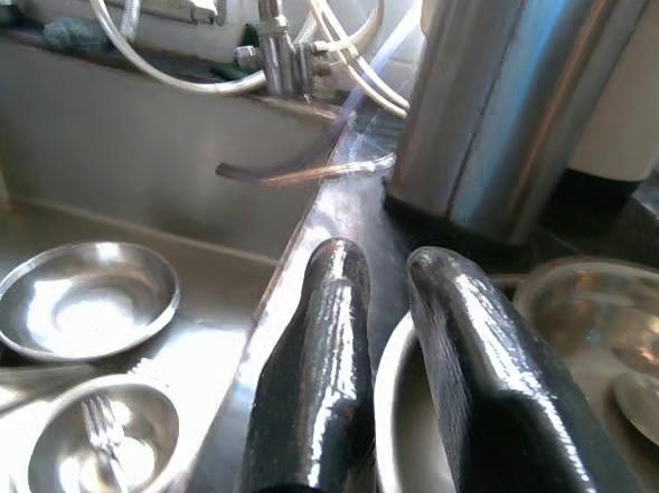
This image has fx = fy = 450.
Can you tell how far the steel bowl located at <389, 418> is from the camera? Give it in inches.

5.8 inches.

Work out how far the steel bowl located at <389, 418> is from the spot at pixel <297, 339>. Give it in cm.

9.5 centimetres.

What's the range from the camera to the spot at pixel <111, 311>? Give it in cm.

51.8 centimetres.

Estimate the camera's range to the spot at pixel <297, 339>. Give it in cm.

6.7 centimetres.

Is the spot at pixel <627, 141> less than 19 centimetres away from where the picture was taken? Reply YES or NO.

NO.

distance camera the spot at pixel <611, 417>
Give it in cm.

19.7 centimetres.

